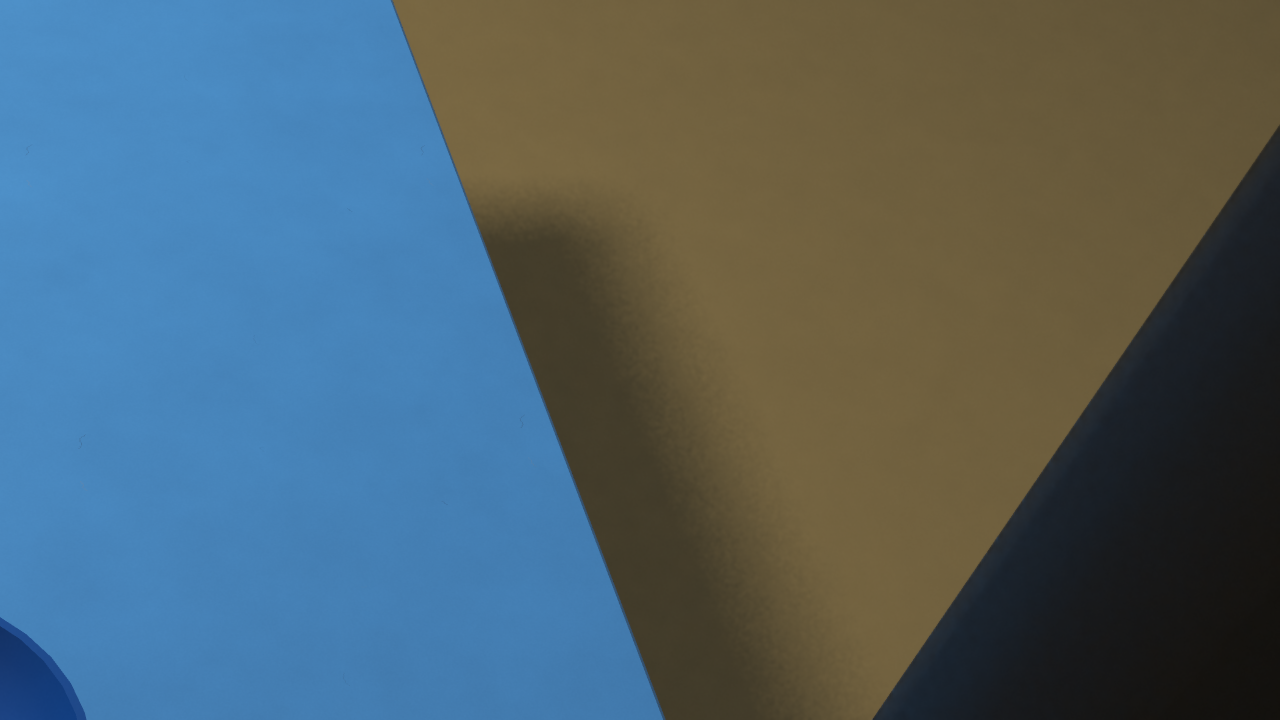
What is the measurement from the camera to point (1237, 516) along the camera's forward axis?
194 mm

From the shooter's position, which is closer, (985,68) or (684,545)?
(684,545)

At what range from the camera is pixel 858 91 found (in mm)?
2401

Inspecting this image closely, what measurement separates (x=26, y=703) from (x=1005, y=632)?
0.593 m

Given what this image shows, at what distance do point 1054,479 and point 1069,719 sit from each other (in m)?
0.025

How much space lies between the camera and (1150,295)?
2.254m

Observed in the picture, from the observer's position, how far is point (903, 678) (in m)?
0.274

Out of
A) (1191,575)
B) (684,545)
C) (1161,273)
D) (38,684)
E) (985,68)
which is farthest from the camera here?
(985,68)

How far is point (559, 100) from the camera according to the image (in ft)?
7.405

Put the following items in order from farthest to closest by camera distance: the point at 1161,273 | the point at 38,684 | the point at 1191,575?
the point at 1161,273, the point at 38,684, the point at 1191,575

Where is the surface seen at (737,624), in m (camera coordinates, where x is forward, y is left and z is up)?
(1.789, -0.077, -0.210)

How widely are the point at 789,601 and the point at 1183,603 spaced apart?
1.630 meters

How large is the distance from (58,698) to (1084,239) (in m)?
1.688

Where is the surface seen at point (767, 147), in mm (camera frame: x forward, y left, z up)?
(2284, -129, 215)

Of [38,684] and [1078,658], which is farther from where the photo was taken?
[38,684]

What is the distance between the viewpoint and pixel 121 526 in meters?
0.861

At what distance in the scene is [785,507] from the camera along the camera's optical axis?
190.2 cm

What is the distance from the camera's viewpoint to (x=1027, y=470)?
6.600 ft

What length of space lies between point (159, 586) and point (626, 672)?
180 mm

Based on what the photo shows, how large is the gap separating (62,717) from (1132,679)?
1.970 ft

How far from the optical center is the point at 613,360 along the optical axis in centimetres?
198.7

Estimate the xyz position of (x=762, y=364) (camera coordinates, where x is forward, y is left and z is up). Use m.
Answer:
(2.032, -0.110, -0.004)
